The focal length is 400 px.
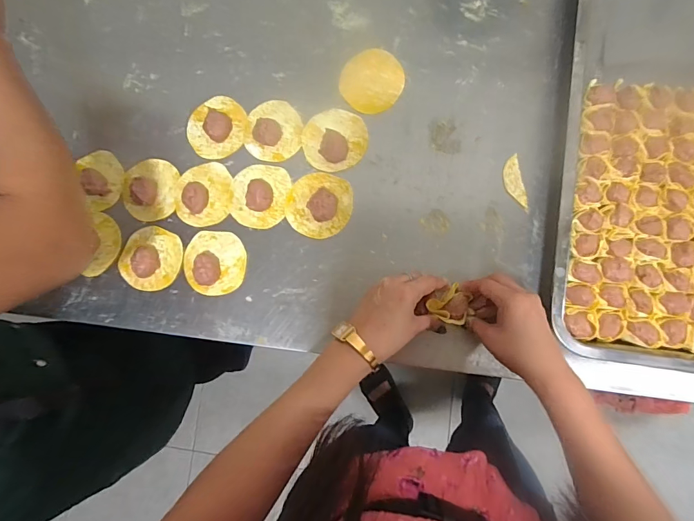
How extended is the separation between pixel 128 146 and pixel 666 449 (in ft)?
4.97

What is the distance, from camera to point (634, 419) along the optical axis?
108.5 cm

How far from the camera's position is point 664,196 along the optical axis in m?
0.43

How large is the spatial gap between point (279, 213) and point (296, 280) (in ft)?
0.29

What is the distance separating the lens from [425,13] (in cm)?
51.2

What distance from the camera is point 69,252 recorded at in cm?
36.0

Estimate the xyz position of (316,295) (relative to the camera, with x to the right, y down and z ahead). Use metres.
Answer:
(-0.037, 0.043, 0.493)

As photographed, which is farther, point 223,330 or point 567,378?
point 223,330

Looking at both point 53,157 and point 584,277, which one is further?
point 584,277

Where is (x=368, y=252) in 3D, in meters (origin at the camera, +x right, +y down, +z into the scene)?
(0.027, -0.010, 0.491)

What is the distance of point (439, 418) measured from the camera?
1.22m

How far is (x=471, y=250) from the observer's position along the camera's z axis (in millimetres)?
476

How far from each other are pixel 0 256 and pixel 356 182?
1.147 feet

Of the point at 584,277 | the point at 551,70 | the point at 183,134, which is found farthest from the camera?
the point at 183,134

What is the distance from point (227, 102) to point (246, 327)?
0.30 m

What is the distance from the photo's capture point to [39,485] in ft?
1.44

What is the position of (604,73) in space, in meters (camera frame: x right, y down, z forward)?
(0.305, -0.222, 0.476)

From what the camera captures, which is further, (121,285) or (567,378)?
(121,285)

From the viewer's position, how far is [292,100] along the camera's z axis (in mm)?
520

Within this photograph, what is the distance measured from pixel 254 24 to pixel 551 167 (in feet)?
1.42

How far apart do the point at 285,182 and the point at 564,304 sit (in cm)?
35.1

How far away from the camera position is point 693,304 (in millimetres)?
407

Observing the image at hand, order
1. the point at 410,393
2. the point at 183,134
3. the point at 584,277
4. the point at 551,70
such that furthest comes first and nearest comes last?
the point at 410,393, the point at 183,134, the point at 551,70, the point at 584,277
